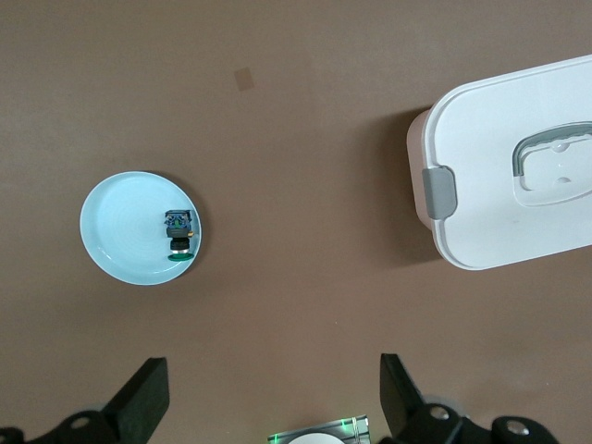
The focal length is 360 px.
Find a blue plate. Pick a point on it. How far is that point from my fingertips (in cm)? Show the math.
Where the fingertips would meet: pixel (276, 361), depth ≈ 16.4 cm
Blue plate: pixel (126, 240), depth ≈ 57.7 cm
Ahead = object depth − fingertip depth = 57.7 − 16.4 = 41.3 cm
Right of the fingertips ≈ -26.9 cm
Down from the fingertips ≈ -3.8 cm
Total distance = √(ahead² + right² + down²) = √(41.3² + (-26.9)² + (-3.8)²) = 49.4 cm
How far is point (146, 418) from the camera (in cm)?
12.8
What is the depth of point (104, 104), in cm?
52.4
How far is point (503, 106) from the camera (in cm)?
41.0
